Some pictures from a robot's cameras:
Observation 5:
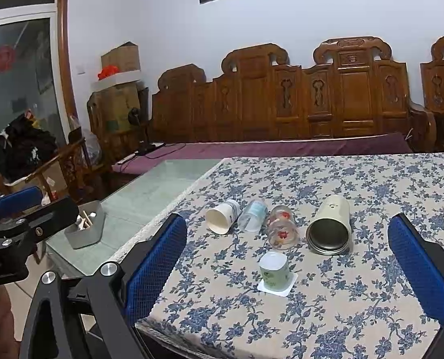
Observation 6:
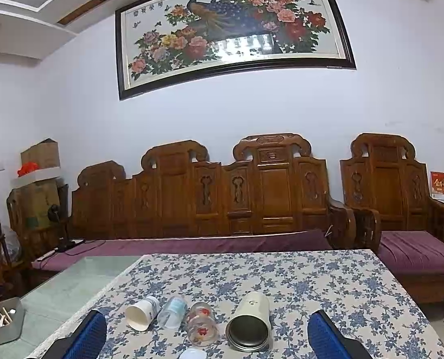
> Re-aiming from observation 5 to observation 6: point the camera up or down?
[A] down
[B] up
[B] up
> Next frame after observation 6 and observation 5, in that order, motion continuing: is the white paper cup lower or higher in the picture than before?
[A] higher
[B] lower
[A] higher
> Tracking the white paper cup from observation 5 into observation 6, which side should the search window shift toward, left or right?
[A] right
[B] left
[B] left
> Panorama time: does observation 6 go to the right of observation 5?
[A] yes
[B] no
[A] yes
